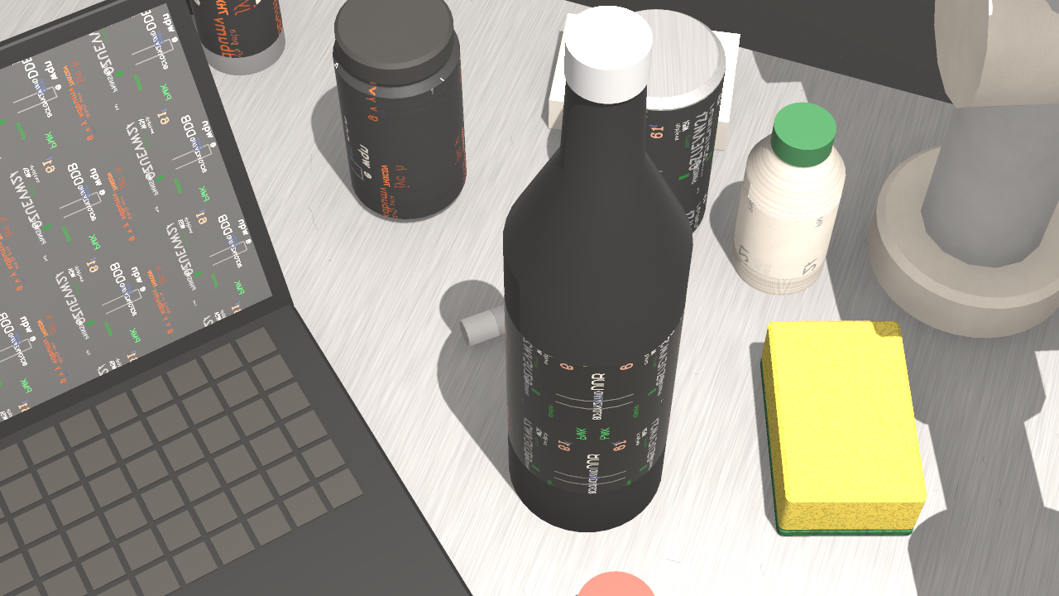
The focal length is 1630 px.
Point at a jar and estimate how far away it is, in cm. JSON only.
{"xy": [401, 104], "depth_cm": 80.6}
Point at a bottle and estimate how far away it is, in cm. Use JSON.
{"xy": [788, 202], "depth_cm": 79.9}
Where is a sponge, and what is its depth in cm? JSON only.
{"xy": [840, 429], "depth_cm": 77.2}
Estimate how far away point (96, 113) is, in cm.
74.9
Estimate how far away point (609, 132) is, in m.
0.575
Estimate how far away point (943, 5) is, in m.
0.745
